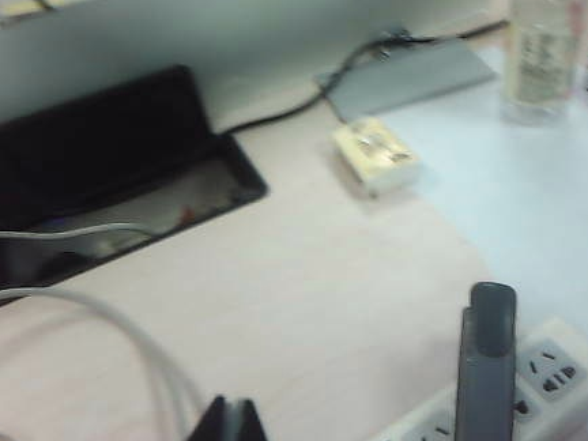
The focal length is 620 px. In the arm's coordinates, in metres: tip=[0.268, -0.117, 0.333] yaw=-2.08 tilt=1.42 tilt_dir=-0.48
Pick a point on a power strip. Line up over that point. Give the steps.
Power strip: pixel (560, 368)
Where the gripper would land: below the picture
Gap right in the picture ≈ 0.130 m
Gap up in the picture ≈ 0.179 m
Picture right, in the arm's axes = (cos(yaw), sin(yaw)) = (cos(-2.08), sin(-2.08)) = (-0.487, -0.873)
Picture up, in the arm's axes = (-sin(yaw), cos(yaw)) = (0.873, -0.487)
Move = gap right * picture right + gap up * picture up = 0.130 * (-0.487, -0.873) + 0.179 * (0.873, -0.487) = (0.093, -0.201) m
Goal = tip + move = (0.268, -0.117) + (0.093, -0.201) = (0.361, -0.318) m
Distance to move = sqrt(0.093^2 + (-0.201)^2) = 0.221 m
Lined up before the move (within 0.02 m)? 0.221 >= 0.02, so no
